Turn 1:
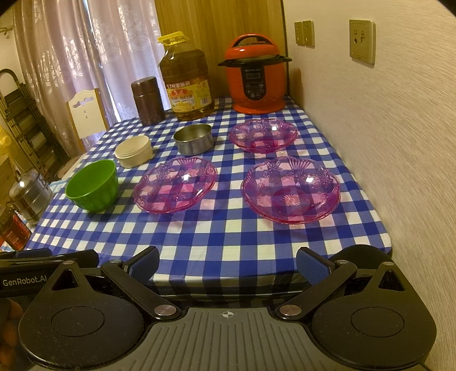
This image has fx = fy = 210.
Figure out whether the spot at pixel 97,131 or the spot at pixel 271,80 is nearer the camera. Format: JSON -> {"estimate": "spot at pixel 271,80"}
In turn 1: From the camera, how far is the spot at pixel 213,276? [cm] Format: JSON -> {"estimate_cm": 30.5}
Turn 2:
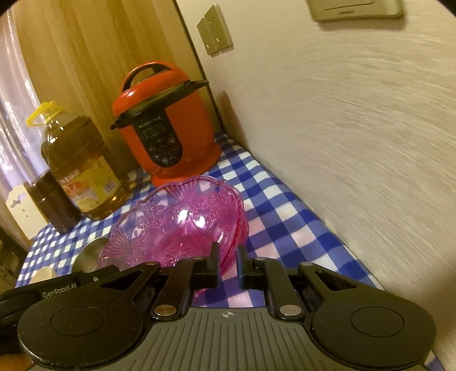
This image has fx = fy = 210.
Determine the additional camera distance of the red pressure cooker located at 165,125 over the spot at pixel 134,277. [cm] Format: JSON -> {"estimate_cm": 31.7}
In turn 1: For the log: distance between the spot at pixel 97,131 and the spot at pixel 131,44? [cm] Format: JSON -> {"estimate_cm": 79.8}
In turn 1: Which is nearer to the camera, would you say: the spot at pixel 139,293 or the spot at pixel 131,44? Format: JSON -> {"estimate": "spot at pixel 139,293"}
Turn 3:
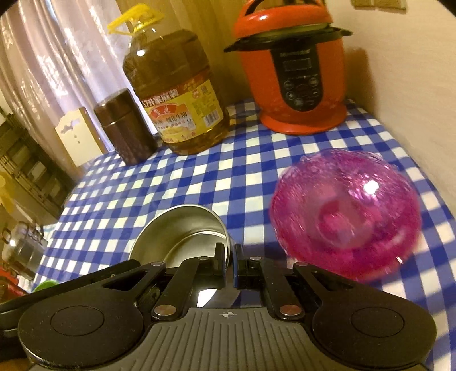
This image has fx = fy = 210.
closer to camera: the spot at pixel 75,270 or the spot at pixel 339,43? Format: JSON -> {"estimate": "spot at pixel 339,43"}
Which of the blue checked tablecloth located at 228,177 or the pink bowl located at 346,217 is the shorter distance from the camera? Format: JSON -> {"estimate": "pink bowl"}
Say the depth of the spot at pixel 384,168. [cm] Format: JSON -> {"estimate_cm": 22.1}
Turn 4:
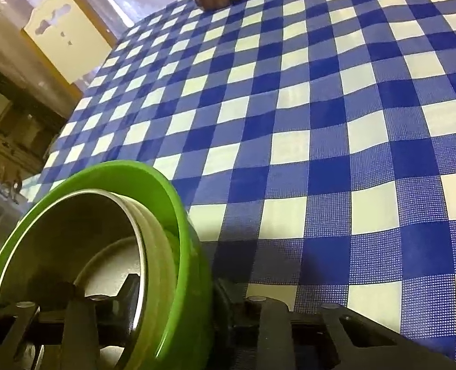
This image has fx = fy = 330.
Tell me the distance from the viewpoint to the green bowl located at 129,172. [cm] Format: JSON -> {"estimate_cm": 14.7}
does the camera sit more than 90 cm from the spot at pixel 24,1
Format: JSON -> {"estimate": true}
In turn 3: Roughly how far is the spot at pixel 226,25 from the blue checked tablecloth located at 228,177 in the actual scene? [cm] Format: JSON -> {"estimate_cm": 39.2}
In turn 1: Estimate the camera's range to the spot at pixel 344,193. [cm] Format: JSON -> {"estimate_cm": 38.6}
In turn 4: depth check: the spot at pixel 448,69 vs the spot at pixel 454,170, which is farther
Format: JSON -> {"estimate": "spot at pixel 448,69"}
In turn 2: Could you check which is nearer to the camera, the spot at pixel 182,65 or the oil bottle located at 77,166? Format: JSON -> {"estimate": "oil bottle located at 77,166"}
